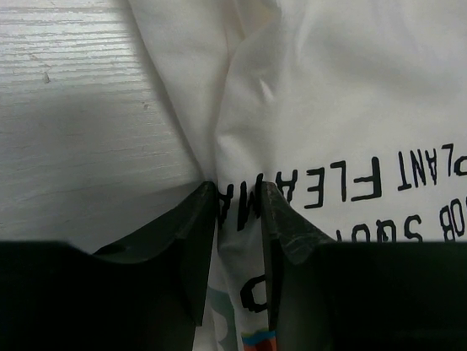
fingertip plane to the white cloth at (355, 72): 5.3 centimeters
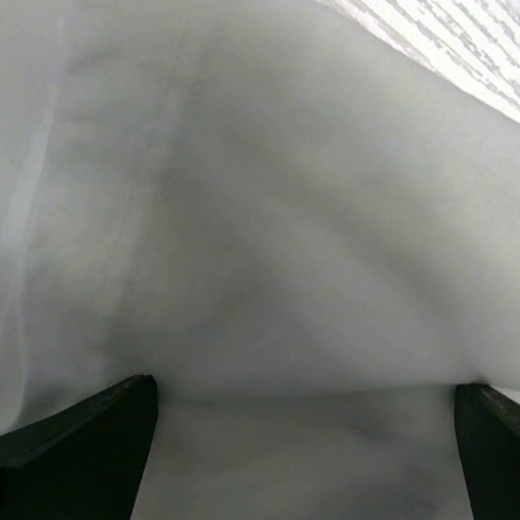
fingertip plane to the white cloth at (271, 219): 2.0 centimeters
